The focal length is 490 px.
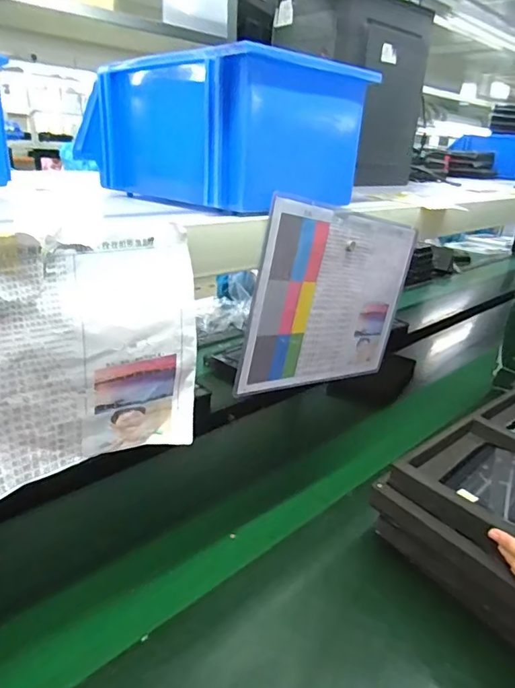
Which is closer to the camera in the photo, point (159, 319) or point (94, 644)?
point (159, 319)

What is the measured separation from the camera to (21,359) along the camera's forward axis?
36.1 centimetres

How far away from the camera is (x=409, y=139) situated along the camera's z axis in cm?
109.1

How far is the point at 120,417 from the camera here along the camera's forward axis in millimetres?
439

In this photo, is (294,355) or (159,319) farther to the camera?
(294,355)

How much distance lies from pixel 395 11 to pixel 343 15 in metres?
0.129

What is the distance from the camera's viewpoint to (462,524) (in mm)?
606

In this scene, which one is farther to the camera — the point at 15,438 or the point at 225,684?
the point at 225,684

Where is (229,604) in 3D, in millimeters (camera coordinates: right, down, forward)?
(-35, 322, 611)

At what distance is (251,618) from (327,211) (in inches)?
19.16

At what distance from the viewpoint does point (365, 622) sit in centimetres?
60.6

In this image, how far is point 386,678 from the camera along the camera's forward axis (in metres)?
0.539

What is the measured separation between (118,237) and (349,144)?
29.5cm

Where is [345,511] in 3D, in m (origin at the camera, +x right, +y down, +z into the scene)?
(0.140, 0.266, 0.782)

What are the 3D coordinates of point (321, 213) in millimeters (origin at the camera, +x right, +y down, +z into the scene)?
(70, -142, 539)

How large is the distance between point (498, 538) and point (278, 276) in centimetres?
38.7

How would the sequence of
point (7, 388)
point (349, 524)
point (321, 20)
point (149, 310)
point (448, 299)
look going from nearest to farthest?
point (7, 388) → point (149, 310) → point (349, 524) → point (321, 20) → point (448, 299)

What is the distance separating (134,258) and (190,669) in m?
0.439

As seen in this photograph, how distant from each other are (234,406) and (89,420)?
2.269 ft

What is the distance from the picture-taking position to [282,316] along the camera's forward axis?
1.809 feet

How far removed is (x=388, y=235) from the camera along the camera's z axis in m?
0.639

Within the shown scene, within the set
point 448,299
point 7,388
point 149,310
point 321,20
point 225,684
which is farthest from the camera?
point 448,299

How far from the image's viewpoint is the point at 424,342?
165.1cm
